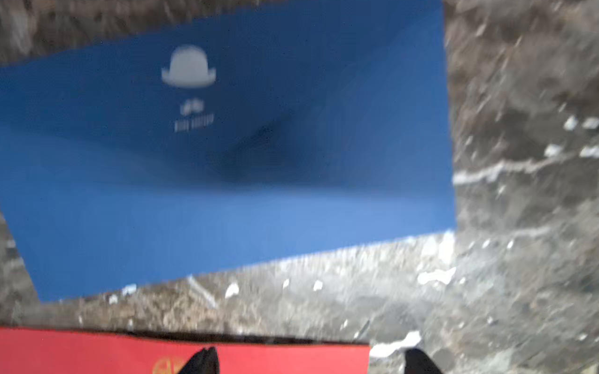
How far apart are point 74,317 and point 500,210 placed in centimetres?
23.0

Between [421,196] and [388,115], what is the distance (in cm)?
4.0

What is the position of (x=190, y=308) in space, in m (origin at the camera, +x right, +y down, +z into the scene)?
(-0.059, 0.062, 0.173)

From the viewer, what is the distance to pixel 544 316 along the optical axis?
6.63 inches

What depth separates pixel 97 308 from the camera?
17.4cm

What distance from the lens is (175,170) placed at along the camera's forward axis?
0.151 metres

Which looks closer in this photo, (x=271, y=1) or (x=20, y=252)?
(x=271, y=1)

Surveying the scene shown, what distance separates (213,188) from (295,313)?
0.077 meters

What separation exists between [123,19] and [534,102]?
18.3 cm

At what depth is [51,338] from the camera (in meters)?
0.178

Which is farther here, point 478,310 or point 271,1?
point 478,310

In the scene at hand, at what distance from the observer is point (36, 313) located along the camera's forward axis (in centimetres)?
17.6

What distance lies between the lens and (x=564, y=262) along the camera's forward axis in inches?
6.29

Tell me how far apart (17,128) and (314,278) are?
0.156 m

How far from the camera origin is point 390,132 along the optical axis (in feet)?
0.470

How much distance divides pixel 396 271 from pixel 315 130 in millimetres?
80

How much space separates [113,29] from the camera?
0.447 feet

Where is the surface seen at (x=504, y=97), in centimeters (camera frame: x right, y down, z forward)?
(9.1, -3.7, 13.9)

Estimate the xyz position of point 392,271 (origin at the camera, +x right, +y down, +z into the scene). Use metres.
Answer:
(0.048, 0.041, 0.164)

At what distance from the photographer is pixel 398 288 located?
0.166m

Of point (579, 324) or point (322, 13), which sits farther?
point (579, 324)
